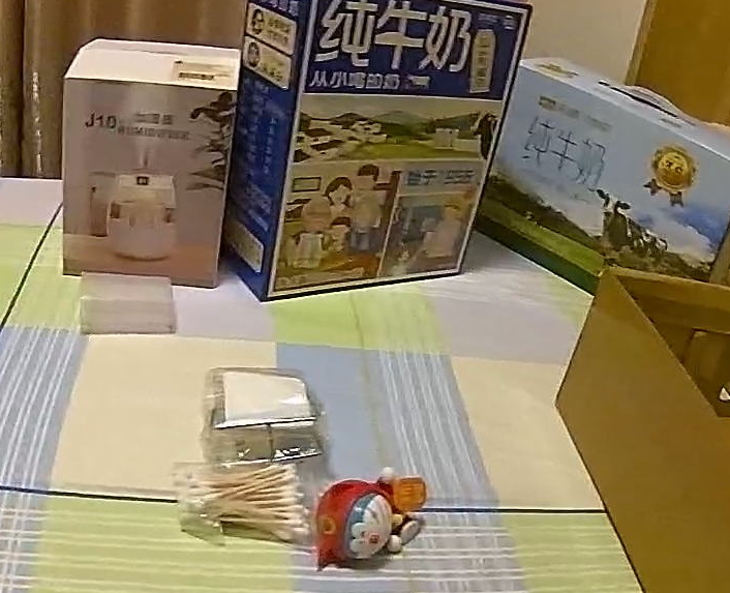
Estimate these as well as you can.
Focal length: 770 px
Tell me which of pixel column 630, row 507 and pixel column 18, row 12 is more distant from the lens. pixel column 18, row 12
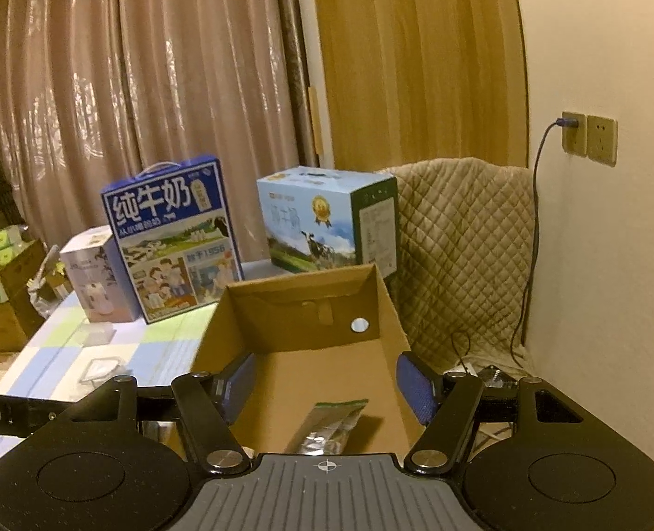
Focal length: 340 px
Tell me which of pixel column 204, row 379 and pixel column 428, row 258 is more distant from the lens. pixel column 428, row 258
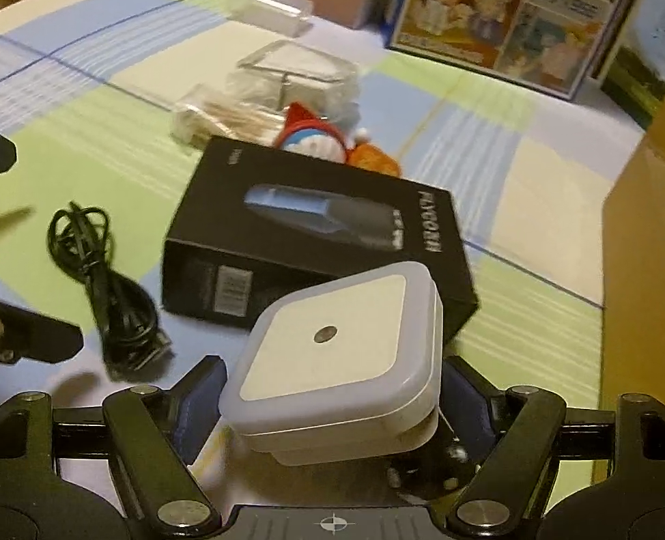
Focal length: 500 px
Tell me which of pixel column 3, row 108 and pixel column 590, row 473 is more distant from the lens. pixel column 3, row 108
